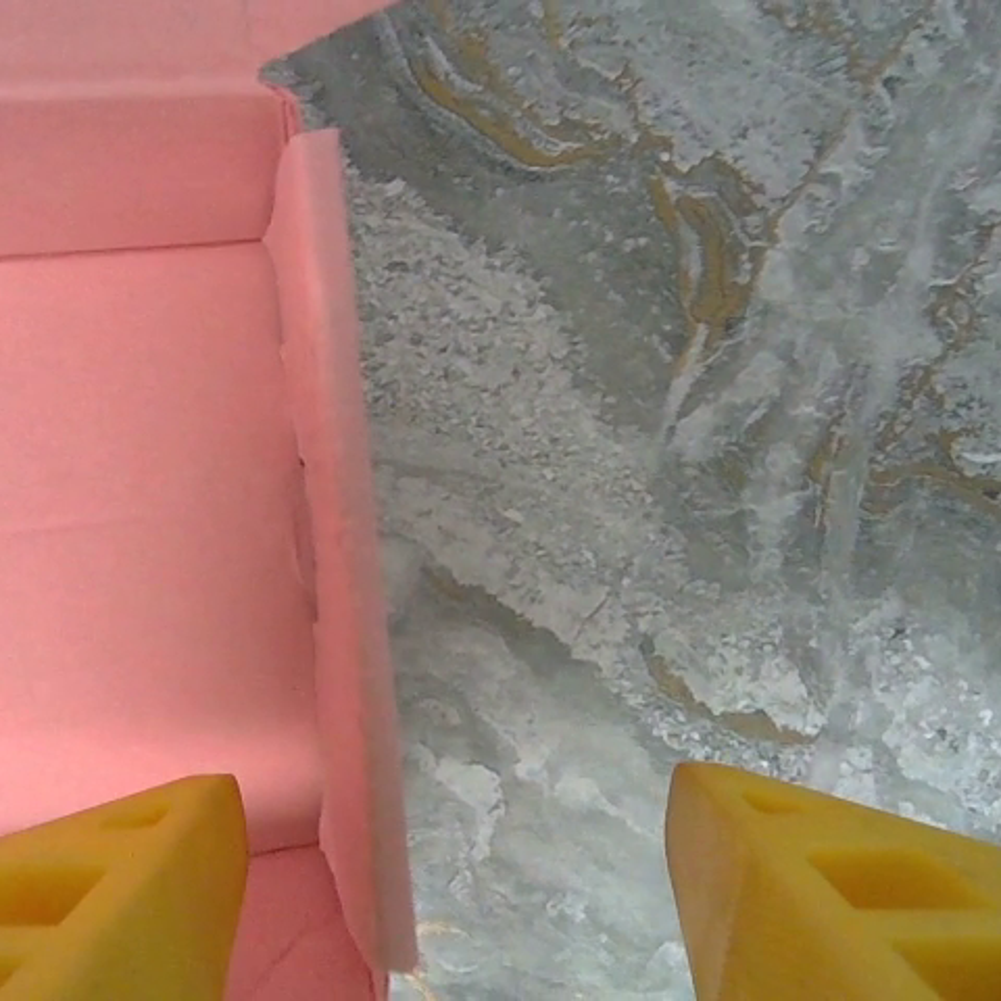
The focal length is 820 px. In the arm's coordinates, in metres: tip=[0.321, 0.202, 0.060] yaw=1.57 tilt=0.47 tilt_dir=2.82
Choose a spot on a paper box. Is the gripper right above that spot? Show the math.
Paper box: at (78, 536)
Where the gripper would land: (414, 711)
Error right in the image ≈ -0.053 m
Error up in the image ≈ 0.032 m
Image right, in the arm's axes = (cos(yaw), sin(yaw)) = (cos(1.57), sin(1.57)) = (0.001, 1.000)
Image up, in the arm's axes = (-sin(yaw), cos(yaw)) = (-1.000, 0.001)
Move = error right * image right + error up * image up = -0.053 * (0.001, 1.000) + 0.032 * (-1.000, 0.001) = (-0.032, -0.053) m
Target = tip + move = (0.321, 0.202) + (-0.032, -0.053) = (0.289, 0.149) m
Length of the move = sqrt((-0.032)^2 + (-0.053)^2) = 0.062 m
Lined up (within 0.02 m)? 0.062 >= 0.02, so no
